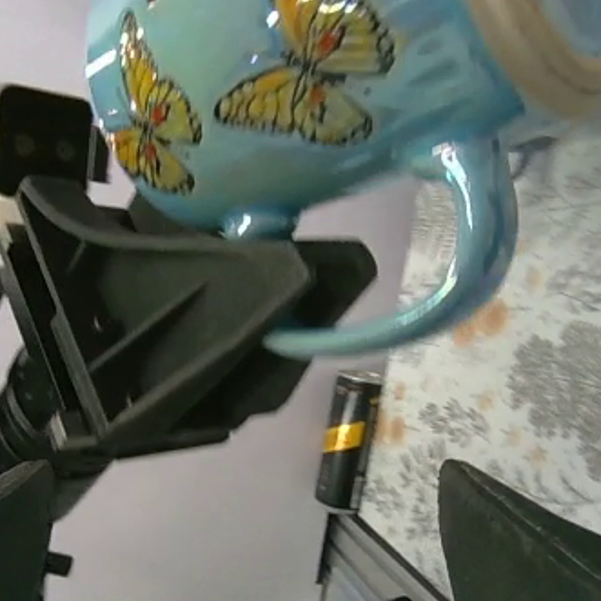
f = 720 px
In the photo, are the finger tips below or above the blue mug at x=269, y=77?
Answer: below
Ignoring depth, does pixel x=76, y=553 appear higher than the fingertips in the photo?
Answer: no
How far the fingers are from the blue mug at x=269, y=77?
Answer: 86 mm
